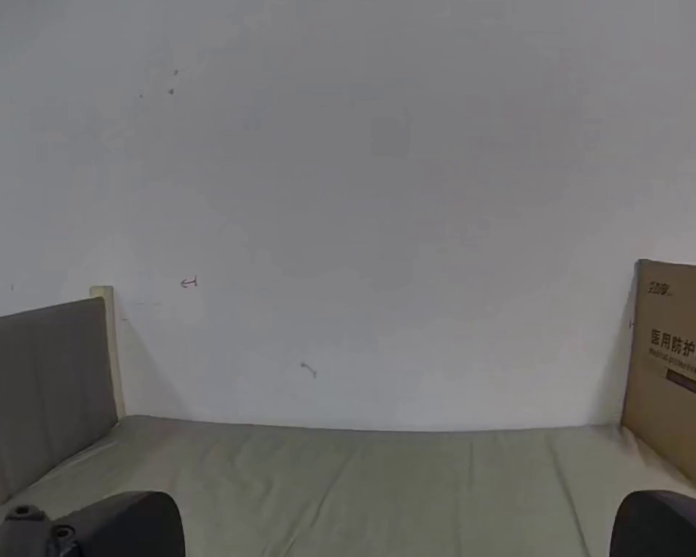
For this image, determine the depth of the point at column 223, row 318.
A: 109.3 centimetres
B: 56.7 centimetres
A: 109.3 centimetres
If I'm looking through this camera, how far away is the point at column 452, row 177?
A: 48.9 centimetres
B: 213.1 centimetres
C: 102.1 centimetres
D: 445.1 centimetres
C: 102.1 centimetres
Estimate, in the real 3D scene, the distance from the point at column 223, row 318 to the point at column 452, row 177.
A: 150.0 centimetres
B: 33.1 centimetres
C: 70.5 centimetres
C: 70.5 centimetres
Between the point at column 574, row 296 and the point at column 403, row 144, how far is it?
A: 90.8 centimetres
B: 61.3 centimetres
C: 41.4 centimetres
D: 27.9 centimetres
B: 61.3 centimetres
